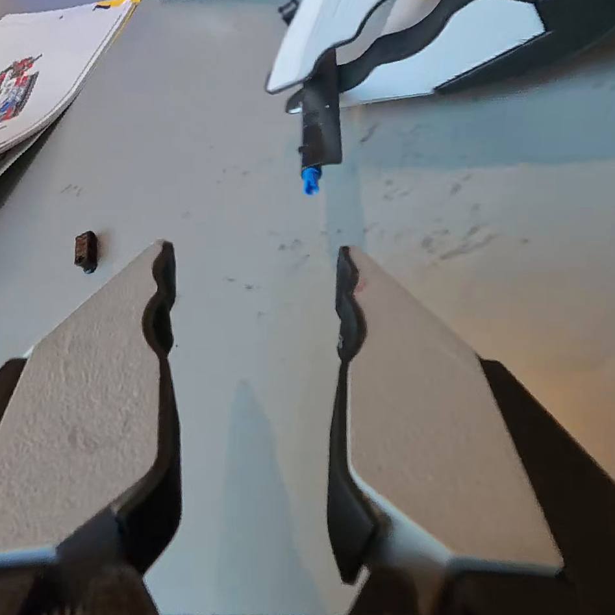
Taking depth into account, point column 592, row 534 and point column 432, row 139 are 17.8 cm apart.
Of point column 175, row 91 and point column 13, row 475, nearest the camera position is point column 13, row 475.
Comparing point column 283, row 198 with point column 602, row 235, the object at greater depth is point column 283, row 198.
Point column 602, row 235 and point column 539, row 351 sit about 4.5 cm from each other.
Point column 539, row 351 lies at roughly 16.4 cm from the camera.
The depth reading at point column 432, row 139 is 21.8 cm.
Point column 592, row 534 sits 6.9 cm from the camera.
